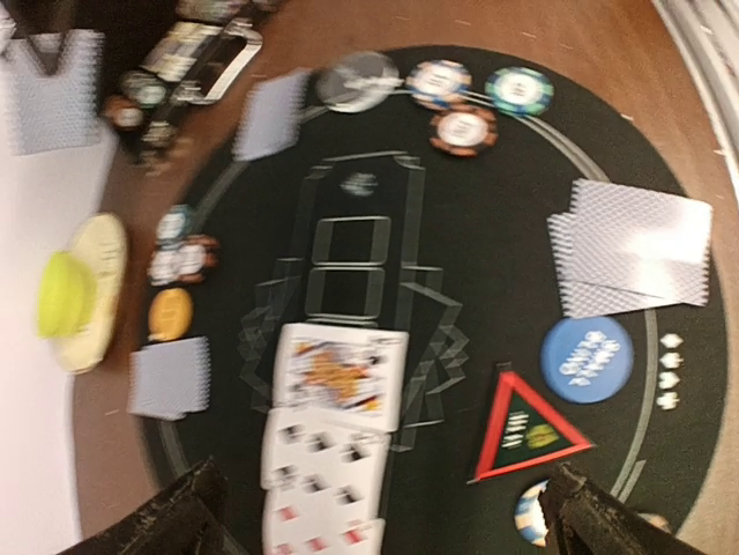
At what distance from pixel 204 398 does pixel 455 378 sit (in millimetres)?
204

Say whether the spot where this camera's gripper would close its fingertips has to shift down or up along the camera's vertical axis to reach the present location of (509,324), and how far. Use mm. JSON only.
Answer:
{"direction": "up", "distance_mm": 33}

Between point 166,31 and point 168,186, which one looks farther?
point 166,31

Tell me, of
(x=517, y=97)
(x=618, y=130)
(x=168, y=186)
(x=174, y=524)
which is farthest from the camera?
(x=168, y=186)

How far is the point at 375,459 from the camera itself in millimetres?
222

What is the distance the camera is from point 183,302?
0.317 m

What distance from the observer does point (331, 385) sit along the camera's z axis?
0.795 ft

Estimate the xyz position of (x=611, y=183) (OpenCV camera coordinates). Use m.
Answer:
(0.137, -0.062, 0.197)

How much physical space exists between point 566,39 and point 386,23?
159 mm

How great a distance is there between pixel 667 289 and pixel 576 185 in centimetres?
8.0

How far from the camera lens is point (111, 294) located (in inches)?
14.54

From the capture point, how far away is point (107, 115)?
42.5cm

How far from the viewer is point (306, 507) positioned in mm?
233

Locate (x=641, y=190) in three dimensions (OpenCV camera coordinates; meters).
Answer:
(0.152, -0.057, 0.187)

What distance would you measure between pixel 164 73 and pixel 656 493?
2.052 feet

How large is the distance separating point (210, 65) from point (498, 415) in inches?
17.89

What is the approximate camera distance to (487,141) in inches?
9.13

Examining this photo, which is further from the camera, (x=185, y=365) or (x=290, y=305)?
(x=185, y=365)

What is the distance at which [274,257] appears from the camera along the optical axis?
284mm

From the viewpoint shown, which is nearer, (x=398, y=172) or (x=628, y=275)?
(x=628, y=275)

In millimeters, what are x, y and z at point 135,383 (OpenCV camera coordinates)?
(-245, 94, 331)

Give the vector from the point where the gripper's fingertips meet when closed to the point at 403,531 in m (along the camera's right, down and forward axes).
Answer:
(0.013, 0.095, 0.113)

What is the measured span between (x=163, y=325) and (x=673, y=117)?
438 millimetres

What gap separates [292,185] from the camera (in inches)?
11.47

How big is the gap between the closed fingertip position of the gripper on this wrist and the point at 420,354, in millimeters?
136

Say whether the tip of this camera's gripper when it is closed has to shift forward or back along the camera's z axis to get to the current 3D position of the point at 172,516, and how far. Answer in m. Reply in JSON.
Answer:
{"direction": "back", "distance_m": 0.027}

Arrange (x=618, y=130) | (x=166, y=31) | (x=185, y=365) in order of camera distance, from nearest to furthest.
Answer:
(x=618, y=130) → (x=185, y=365) → (x=166, y=31)
